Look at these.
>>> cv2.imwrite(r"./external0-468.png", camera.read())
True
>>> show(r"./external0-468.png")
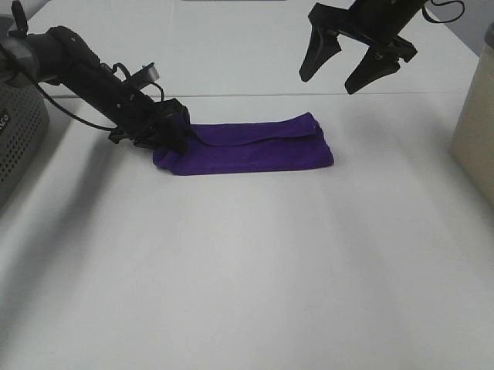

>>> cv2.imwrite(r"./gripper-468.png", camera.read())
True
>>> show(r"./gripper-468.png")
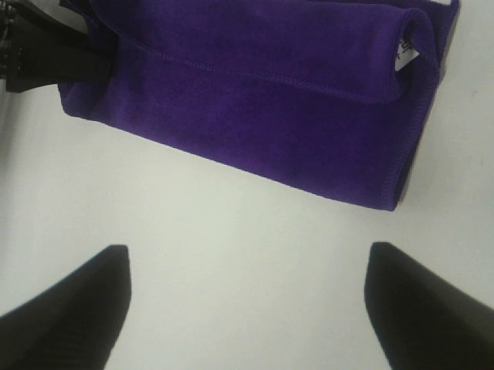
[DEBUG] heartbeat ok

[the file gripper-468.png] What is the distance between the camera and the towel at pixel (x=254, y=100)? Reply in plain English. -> The z-distance from the camera to the towel at pixel (x=254, y=100) is 28.5 cm.
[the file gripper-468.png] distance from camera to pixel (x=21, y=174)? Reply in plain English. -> Pixel (x=21, y=174) sits 42.7 cm from the camera.
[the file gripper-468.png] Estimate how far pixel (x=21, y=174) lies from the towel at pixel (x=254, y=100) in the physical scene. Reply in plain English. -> Taking depth into account, the towel at pixel (x=254, y=100) and pixel (x=21, y=174) are 29.5 cm apart.
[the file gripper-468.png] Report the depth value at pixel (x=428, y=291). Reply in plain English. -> The photo places pixel (x=428, y=291) at a depth of 8.8 cm.
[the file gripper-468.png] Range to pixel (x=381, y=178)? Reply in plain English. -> Measured from the camera, pixel (x=381, y=178) is 25.4 cm away.
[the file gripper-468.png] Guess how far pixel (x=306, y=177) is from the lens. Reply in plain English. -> Relative to the camera, pixel (x=306, y=177) sits at a depth of 27.3 cm.
